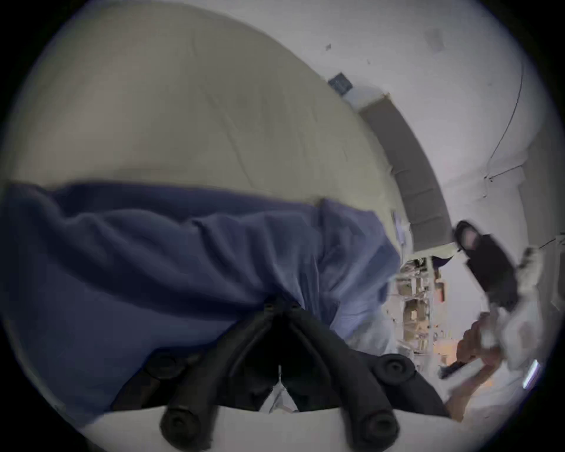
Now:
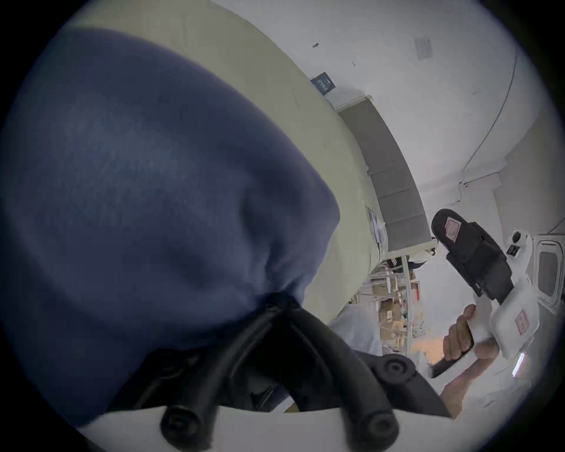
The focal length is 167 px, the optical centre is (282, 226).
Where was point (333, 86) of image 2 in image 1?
[351, 87]
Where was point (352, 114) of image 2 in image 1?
[372, 112]
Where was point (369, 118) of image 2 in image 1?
[389, 116]
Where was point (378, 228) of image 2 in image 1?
[402, 229]
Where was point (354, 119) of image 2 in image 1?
[375, 118]
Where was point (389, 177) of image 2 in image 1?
[412, 176]
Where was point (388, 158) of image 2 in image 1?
[411, 157]
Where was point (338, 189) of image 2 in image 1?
[360, 196]
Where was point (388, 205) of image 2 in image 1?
[412, 205]
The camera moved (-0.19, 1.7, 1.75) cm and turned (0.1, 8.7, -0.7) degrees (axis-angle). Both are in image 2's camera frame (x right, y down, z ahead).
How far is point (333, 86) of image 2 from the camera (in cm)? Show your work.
Match in image 1: (351, 87)
Lens distortion: too large to triangulate
Estimated depth ≈ 91.6 cm
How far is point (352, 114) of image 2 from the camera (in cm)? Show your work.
Match in image 1: (372, 112)
Lens distortion: too large to triangulate
Estimated depth ≈ 101.9 cm
